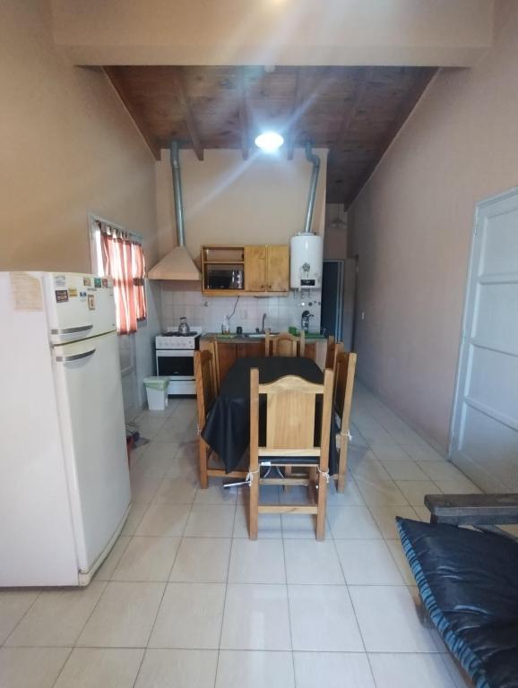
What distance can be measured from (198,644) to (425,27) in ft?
12.3

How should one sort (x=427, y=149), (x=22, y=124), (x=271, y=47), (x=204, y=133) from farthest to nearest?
(x=204, y=133)
(x=427, y=149)
(x=271, y=47)
(x=22, y=124)

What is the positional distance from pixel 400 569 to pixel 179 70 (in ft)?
13.7

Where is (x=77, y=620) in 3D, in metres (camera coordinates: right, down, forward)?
(-0.80, 1.21, 1.31)

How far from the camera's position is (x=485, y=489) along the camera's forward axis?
6.92ft

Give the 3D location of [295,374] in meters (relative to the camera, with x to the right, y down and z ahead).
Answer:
(0.28, 0.23, 2.27)

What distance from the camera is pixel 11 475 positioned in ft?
4.31

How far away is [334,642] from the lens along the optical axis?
4.02ft

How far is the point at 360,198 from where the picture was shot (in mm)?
4699

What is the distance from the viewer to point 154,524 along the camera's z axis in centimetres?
183

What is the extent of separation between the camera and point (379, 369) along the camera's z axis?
13.0 ft

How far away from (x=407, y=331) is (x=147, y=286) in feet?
10.1

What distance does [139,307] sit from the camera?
11.1 feet

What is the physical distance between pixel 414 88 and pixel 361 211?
181 cm

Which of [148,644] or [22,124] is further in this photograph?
[22,124]

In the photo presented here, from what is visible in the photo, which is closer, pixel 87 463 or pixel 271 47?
pixel 87 463

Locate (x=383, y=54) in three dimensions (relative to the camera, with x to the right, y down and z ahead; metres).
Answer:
(0.88, -2.07, 2.12)

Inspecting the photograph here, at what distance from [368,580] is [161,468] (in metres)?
1.64

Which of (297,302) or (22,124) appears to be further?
(297,302)

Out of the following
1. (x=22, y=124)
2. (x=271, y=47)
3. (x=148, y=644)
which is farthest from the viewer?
(x=271, y=47)

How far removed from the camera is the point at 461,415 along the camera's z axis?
237cm

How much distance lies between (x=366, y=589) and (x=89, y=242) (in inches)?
115

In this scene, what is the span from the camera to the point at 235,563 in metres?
1.57
